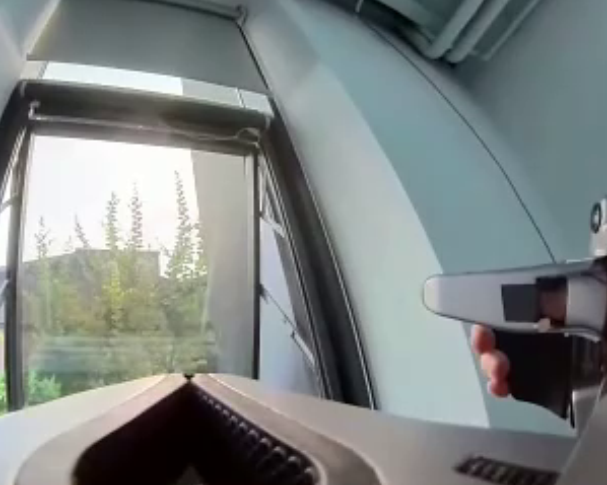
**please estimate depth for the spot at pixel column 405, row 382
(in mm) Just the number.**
559

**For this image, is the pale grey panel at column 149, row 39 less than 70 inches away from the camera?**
Yep.

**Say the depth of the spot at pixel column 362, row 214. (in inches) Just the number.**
26

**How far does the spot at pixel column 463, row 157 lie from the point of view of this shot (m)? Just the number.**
0.89

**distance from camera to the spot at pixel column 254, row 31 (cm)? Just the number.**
107

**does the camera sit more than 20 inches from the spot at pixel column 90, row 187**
Yep.

